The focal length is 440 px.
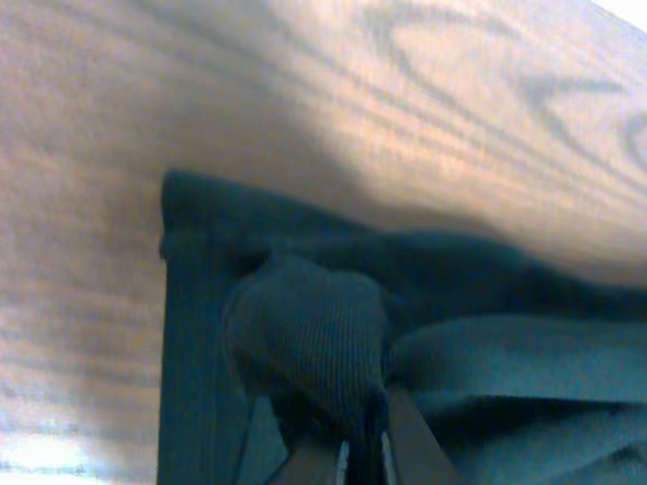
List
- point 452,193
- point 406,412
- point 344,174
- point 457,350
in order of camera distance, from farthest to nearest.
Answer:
1. point 452,193
2. point 344,174
3. point 457,350
4. point 406,412

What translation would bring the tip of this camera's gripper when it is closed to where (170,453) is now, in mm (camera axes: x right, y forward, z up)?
(-63, 71, -44)

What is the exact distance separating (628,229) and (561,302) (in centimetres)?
9.2

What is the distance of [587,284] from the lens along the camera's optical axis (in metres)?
0.256

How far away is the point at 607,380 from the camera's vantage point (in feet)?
0.702

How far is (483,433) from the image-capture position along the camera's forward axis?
0.213 metres

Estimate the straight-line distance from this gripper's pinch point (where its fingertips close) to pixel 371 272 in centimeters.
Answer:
10.8

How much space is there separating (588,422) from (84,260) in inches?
10.42

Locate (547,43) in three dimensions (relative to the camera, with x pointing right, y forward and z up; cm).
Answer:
(14.9, 27.8, 13.3)

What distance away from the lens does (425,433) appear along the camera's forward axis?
0.217 feet

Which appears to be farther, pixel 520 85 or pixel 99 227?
pixel 520 85

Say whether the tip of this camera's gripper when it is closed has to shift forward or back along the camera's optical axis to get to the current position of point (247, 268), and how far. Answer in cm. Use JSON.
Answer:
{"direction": "forward", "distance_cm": 8.5}

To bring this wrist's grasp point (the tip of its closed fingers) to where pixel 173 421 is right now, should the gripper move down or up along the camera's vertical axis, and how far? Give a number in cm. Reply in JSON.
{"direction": "down", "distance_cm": 3.3}

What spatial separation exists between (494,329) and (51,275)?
183 millimetres

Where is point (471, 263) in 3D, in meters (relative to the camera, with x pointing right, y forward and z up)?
(0.078, 0.224, -0.011)

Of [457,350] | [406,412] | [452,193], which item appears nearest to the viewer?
[406,412]

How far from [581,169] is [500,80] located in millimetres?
81

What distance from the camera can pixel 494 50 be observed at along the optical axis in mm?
259

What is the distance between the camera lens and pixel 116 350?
0.166m

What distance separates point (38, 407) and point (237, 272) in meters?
0.080

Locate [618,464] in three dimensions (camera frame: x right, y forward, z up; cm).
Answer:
(17.4, 24.3, -13.1)

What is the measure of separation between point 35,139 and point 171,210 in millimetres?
53

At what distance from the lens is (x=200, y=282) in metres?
0.175

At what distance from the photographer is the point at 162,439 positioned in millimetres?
166

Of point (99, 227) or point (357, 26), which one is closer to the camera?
point (99, 227)

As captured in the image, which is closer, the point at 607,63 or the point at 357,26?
the point at 357,26

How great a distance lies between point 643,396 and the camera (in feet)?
0.728
